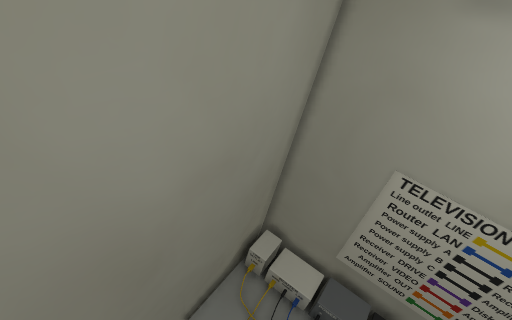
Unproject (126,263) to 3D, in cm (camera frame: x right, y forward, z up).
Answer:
(-21.6, 48.1, -17.2)

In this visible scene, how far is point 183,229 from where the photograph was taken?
0.594 meters

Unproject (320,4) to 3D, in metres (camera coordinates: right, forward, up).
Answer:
(0.131, 0.585, 0.315)

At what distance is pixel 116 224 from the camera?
40.7 cm

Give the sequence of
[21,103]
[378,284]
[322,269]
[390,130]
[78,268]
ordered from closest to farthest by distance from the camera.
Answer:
1. [21,103]
2. [78,268]
3. [390,130]
4. [378,284]
5. [322,269]

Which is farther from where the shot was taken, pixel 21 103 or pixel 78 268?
pixel 78 268

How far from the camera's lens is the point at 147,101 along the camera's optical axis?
0.338 metres

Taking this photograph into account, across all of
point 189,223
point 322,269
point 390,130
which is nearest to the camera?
point 189,223

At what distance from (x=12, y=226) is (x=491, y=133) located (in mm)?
821

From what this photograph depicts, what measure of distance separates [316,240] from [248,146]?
565mm

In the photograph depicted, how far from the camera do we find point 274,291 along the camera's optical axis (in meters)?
1.061

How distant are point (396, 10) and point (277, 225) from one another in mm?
807

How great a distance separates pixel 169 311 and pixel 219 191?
1.305 feet

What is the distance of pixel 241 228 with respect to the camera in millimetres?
953

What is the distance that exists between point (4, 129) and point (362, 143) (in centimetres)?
74.7

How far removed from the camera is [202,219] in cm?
64.9

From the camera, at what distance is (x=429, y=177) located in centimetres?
72.9

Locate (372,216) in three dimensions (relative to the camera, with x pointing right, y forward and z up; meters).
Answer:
(0.351, 0.869, -0.170)

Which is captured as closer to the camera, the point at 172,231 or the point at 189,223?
the point at 172,231

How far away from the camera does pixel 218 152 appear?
548 mm

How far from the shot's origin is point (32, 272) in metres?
0.327

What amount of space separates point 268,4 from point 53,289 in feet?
1.617
